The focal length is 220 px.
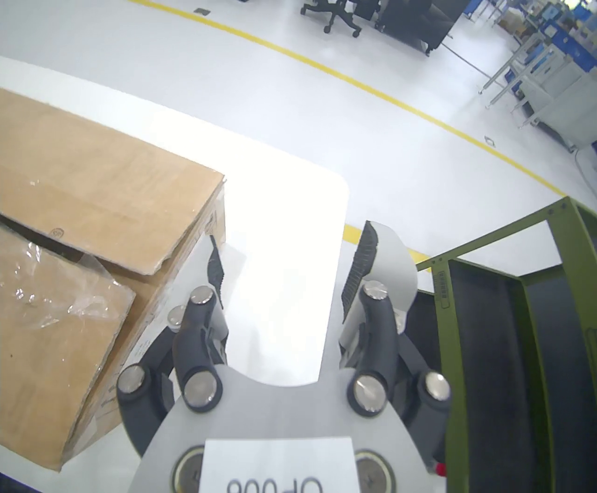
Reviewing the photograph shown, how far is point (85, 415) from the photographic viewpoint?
0.429 feet

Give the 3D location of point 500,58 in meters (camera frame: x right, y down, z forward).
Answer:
(3.571, -3.070, 3.376)

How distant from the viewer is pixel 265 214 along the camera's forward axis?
1.329 ft

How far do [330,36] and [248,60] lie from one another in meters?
1.074

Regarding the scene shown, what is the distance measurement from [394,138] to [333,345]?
1507mm

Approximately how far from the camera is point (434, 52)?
8.563 feet

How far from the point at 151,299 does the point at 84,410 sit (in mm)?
81

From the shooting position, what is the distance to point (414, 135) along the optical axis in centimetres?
172.7

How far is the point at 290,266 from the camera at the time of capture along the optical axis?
0.377 m

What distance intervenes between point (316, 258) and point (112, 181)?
0.981 feet

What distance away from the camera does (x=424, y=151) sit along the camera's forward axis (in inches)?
66.08

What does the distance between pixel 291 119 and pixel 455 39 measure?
12.084 feet

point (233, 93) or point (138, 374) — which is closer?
point (138, 374)

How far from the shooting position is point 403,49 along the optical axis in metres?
2.367

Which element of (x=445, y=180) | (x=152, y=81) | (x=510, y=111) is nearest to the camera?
(x=152, y=81)

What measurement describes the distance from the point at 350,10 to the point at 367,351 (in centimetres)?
352.8

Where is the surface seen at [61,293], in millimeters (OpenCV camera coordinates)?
(-160, 39, 144)

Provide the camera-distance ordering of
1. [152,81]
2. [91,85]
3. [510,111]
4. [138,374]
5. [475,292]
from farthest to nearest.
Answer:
[510,111]
[152,81]
[475,292]
[91,85]
[138,374]

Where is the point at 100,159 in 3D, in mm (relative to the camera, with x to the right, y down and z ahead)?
(-180, -73, 199)

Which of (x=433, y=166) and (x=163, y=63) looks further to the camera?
(x=433, y=166)

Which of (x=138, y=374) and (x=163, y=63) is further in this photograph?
(x=163, y=63)

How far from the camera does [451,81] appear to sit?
237.2 centimetres

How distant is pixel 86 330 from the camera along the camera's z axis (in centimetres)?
14.0
